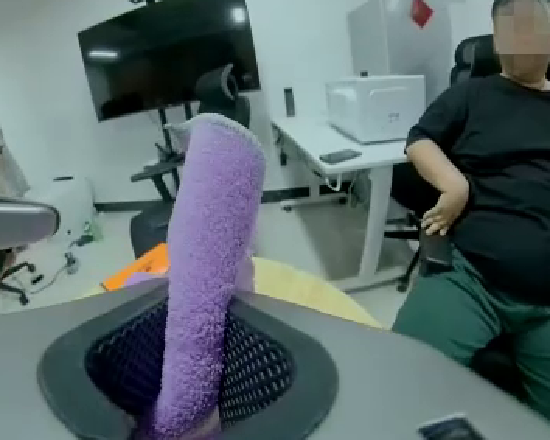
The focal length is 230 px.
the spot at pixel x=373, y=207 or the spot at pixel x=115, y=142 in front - The spot at pixel x=373, y=207.
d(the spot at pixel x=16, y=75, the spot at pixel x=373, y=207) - 3.91 meters.
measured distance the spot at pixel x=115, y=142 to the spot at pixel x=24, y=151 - 1.60 meters.
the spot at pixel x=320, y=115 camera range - 1.96 meters.
